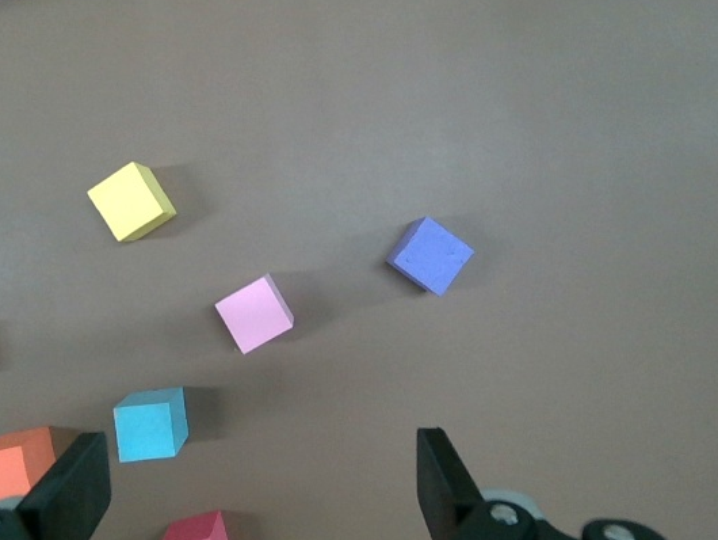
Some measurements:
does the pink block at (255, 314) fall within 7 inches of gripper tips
no

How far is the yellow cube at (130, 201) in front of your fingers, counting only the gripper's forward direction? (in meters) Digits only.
0.393

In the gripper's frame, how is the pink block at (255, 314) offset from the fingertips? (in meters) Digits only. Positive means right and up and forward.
[-0.030, -0.055, 0.373]

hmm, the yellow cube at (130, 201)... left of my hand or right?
left

